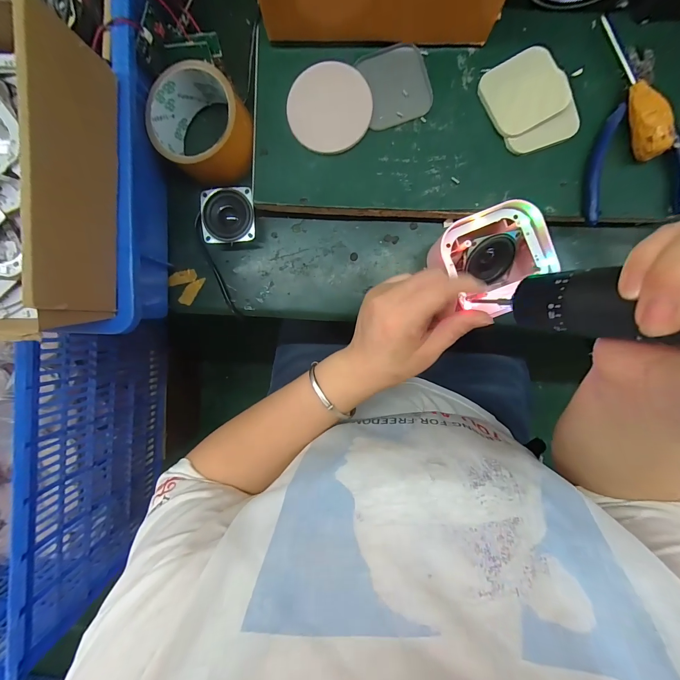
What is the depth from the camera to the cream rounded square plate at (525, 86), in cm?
28.3
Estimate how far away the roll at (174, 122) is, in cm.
29.9
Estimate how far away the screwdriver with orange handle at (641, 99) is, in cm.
27.6
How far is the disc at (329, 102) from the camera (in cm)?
29.2
